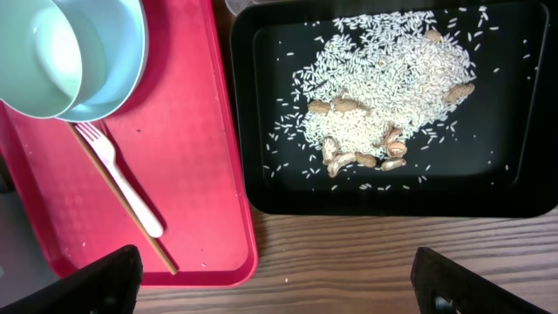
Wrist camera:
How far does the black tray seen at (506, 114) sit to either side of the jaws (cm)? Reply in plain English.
Roughly 21 centimeters to the right.
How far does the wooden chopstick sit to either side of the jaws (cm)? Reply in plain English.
Roughly 22 centimeters to the left.
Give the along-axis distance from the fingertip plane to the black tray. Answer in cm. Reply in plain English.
It's 17 centimeters.
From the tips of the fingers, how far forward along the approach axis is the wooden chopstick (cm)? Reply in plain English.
I'd say 23 centimeters.
